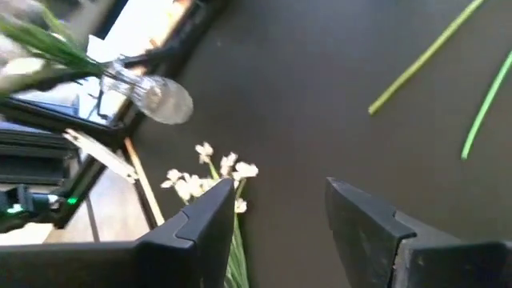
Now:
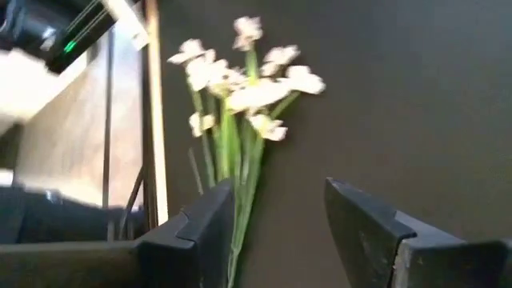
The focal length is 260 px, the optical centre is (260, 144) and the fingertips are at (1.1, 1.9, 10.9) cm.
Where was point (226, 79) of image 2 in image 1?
[201, 187]
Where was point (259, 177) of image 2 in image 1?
[243, 242]
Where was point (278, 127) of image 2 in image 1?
[241, 203]
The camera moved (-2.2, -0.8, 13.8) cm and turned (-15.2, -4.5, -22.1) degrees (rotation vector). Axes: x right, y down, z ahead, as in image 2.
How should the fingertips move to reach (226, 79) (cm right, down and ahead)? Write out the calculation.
Match in image 1: (201, 187)
Lens distortion: small
Corrected for the turn = (201, 187) rotated by (15.2, 4.5, 22.1) degrees = (223, 98)
Parallax in y = 98 - 79 = 19 px
Pixels from centre = 98 - 144 = -46 px
Depth = (focal length * move down - pixels from centre * move ahead) / parallax = (260 * (-0.8) - (-46) * 13.8) / 19 = (-208 - (-634.8)) / 19 = 426.8 / 19 = 22.5 cm
Right of the camera = (x - centre x) * depth / focal length = (226 - 260) * 22.5 / 260 = -2.9 cm
Down from the camera = (y - centre y) * depth / focal length = (79 - 144) * 22.5 / 260 = -5.6 cm
Offset = (right, down, depth) - fingertips = (-2.9, -5.6, 22.5) - (1.1, 1.9, 10.9) = (-4.0, -7.5, 11.6) cm
Between the fingers? no
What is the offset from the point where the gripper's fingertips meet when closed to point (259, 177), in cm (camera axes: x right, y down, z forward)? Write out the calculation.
Match in image 1: (243, 242)
Lens distortion: small
Corrected for the turn = (243, 242) rotated by (15.2, 4.5, 22.1) degrees = (243, 161)
Parallax in x = 243 - 259 = -16 px
Pixels from centre = 243 - 260 = -17 px
Depth = (focal length * move right - pixels from centre * move ahead) / parallax = (260 * (-2.2) - (-17) * 13.8) / (-16) = (-572 - (-234.6)) / (-16) = -337.4 / (-16) = 21.1 cm
Right of the camera = (x - centre x) * depth / focal length = (259 - 260) * 21.1 / 260 = -0.1 cm
Down from the camera = (y - centre y) * depth / focal length = (177 - 144) * 21.1 / 260 = 2.7 cm
Offset = (right, down, depth) - fingertips = (-0.1, 2.7, 21.1) - (1.1, 1.9, 10.9) = (-1.2, 0.8, 10.2) cm
Between the fingers? no
